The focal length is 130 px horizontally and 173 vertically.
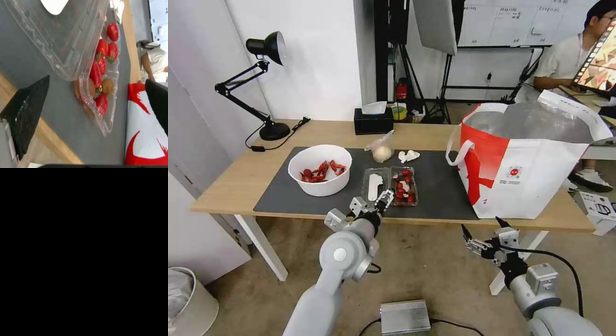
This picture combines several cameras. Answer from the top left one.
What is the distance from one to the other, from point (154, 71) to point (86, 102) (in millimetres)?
2178

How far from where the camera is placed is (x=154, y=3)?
2.517 metres

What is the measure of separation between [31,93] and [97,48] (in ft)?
0.456

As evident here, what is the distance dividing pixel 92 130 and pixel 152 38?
329.5 cm

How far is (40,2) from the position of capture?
129mm

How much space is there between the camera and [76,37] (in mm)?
180

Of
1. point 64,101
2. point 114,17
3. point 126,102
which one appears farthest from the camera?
point 126,102

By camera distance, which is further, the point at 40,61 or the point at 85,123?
the point at 85,123

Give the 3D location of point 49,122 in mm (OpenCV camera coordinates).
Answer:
(-36, 30, 131)

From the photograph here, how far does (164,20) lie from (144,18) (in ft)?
1.457

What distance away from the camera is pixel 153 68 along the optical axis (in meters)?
1.984

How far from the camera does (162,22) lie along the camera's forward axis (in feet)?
8.720

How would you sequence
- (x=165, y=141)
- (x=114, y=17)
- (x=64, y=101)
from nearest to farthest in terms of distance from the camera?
(x=64, y=101), (x=165, y=141), (x=114, y=17)

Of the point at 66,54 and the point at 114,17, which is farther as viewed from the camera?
the point at 114,17

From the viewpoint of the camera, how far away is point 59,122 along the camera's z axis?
0.143 m

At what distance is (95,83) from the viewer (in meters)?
0.180

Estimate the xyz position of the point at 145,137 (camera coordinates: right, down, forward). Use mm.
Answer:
(161, 105, 320)

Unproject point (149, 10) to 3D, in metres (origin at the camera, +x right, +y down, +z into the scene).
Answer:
(1.396, -1.187, 2.614)

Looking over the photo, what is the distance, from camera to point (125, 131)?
0.379 m

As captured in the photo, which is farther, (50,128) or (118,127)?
(118,127)

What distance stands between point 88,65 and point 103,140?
0.135 m

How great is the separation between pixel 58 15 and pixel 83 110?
103 millimetres

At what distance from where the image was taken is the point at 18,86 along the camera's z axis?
105 millimetres
